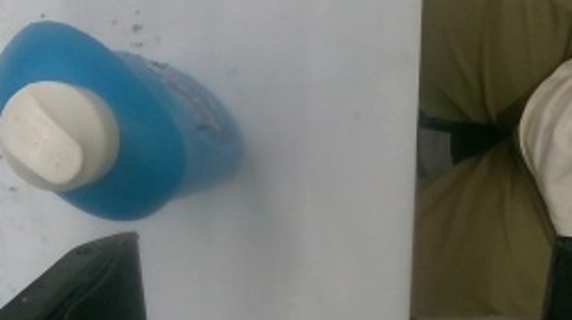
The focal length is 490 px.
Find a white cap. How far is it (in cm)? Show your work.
Location: (59, 125)
Edges: (59, 84), (59, 190)
Size in pixels = 190 - 84 = 106 px
Actual size ~ 3.1 cm
Distance from the camera = focal length * actual size / size in pixels = 490 * 3.1 / 106 = 14.3 cm
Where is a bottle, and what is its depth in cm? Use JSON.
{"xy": [122, 138], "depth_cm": 15.5}
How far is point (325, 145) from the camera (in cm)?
33.2
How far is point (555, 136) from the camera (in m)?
0.42
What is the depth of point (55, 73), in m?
0.16
